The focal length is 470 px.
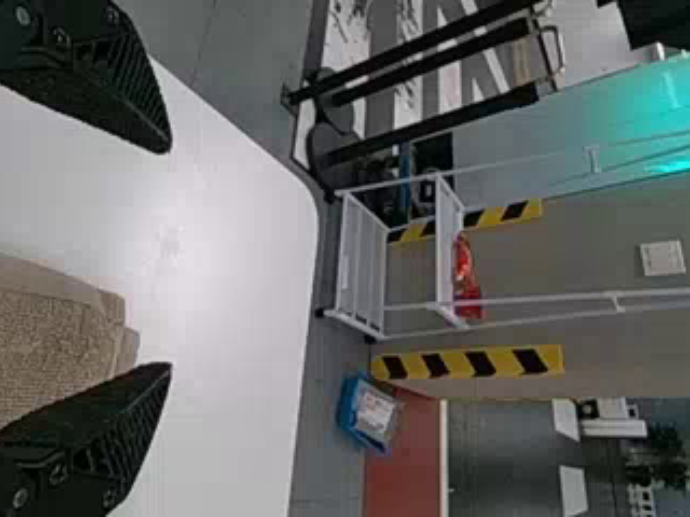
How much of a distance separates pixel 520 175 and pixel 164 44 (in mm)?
1453

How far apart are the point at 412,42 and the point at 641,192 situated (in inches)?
40.30

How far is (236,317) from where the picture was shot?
34.2 centimetres

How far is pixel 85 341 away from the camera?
235 mm

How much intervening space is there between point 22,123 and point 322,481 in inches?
66.63

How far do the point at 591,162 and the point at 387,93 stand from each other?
140.3 centimetres

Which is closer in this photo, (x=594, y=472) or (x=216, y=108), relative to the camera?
(x=216, y=108)

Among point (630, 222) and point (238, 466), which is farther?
point (630, 222)

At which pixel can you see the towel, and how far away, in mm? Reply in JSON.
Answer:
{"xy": [33, 345], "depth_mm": 217}

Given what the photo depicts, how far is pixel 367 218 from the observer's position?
2.123m

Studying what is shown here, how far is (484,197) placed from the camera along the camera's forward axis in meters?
2.078

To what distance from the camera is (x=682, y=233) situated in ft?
5.255

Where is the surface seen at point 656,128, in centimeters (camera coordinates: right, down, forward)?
(123.3, -51.7, 182.0)

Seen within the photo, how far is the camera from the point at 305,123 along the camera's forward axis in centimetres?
194.0

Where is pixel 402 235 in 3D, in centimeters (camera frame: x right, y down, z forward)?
(27.3, -10.9, 224.3)

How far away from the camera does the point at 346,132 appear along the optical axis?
2144mm

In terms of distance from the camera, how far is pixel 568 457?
6.003 meters

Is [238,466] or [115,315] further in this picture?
[238,466]
